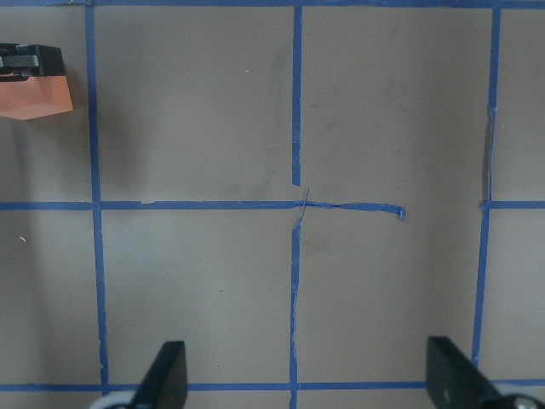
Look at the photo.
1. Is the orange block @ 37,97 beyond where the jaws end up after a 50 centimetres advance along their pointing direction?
Nope.
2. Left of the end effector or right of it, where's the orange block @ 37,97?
Left.
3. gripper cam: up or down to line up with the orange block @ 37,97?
Up.
